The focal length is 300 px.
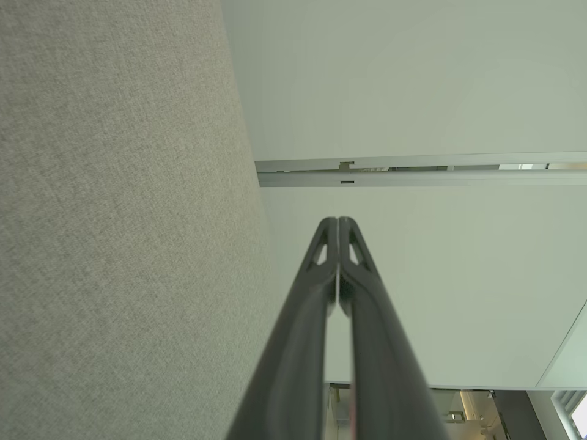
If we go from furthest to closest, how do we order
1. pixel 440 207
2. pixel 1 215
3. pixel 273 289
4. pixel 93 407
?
pixel 440 207
pixel 273 289
pixel 93 407
pixel 1 215

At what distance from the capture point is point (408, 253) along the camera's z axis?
846 millimetres

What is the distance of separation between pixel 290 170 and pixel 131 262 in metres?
0.585

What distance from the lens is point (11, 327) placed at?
14.4cm

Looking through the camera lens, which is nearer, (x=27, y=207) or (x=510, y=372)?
(x=27, y=207)

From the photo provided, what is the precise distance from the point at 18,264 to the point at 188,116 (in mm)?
170

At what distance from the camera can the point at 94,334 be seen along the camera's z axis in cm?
18.3

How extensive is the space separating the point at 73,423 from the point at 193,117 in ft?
0.761

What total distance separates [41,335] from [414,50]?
0.684 m

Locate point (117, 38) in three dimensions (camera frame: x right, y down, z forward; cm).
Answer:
(-11.2, -11.6, 19.4)

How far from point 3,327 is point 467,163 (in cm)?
80.4

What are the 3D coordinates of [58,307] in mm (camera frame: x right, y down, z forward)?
(-120, 45, 164)

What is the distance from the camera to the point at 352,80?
617 millimetres

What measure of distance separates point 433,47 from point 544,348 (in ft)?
3.690

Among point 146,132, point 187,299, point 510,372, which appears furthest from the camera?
point 510,372

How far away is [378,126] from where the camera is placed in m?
0.661

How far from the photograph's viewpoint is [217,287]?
1.026ft

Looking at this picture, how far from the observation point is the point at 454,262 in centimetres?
83.8

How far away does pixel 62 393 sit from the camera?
165 millimetres

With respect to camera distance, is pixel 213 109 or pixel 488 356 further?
pixel 488 356

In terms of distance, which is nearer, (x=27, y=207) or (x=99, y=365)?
(x=27, y=207)

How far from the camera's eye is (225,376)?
0.330 m

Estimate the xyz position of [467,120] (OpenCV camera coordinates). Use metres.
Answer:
(0.394, -0.226, 0.619)
